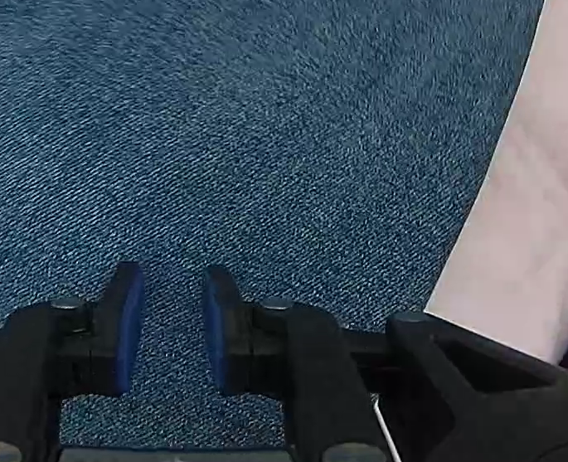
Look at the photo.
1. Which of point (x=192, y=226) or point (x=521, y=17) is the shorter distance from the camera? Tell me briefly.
The nearer one is point (x=192, y=226).
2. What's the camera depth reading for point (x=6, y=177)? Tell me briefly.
Approximately 15.6 cm.
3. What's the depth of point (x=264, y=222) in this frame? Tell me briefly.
It's 17.2 cm away.
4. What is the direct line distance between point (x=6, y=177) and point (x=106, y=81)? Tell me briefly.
Approximately 4.0 cm.
